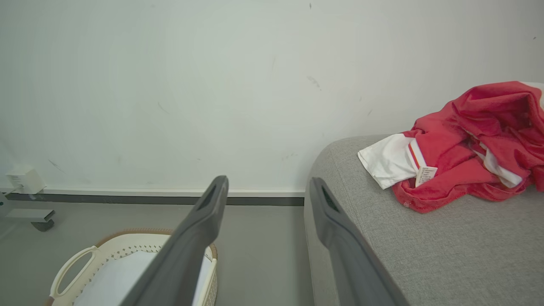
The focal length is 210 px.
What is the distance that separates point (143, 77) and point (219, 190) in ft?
1.998

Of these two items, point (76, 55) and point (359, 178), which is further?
point (76, 55)

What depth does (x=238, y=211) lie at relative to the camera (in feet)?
2.496

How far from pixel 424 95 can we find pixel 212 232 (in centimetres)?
66.5

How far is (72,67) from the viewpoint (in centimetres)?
53.9

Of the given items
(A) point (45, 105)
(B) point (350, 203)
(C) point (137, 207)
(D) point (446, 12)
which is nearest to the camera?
(B) point (350, 203)

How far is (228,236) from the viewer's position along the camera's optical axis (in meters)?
0.669

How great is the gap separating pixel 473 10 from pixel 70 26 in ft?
3.151

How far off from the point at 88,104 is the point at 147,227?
0.424 m

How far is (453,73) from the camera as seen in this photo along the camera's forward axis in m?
0.499

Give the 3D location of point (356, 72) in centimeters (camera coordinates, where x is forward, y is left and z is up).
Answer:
(51.5, -21.9, 24.4)

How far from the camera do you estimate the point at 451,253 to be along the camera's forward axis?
0.670 feet

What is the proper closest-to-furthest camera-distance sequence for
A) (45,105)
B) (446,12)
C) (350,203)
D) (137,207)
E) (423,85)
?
(350,203) → (446,12) → (423,85) → (45,105) → (137,207)

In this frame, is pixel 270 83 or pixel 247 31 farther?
pixel 270 83

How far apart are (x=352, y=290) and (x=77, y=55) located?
2.562ft

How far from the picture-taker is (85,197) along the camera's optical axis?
2.591 feet

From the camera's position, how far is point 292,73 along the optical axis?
1.725ft

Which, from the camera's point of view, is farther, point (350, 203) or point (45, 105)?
point (45, 105)

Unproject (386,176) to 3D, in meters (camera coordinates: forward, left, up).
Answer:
(0.284, -0.164, -0.010)

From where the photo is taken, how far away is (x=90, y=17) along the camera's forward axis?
474 mm

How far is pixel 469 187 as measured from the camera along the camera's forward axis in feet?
0.818

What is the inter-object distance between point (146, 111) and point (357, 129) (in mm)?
616

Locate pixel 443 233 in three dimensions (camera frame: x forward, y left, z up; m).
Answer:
(0.224, -0.196, -0.072)
